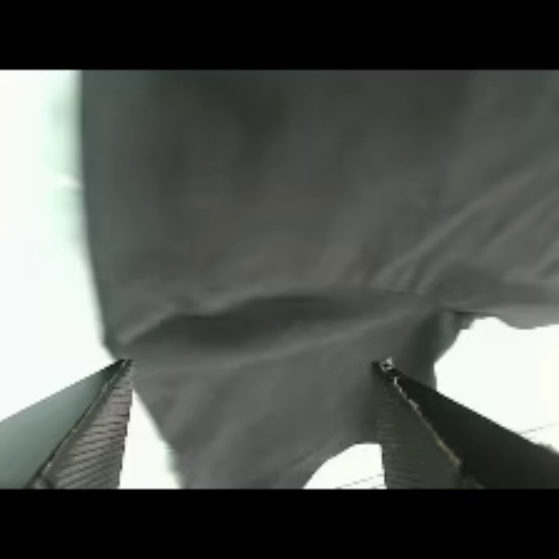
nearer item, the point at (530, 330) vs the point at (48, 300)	point at (48, 300)
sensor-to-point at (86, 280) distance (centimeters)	18.1
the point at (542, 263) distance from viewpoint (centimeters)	37.2
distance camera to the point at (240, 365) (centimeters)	25.2
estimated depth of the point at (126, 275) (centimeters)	18.9
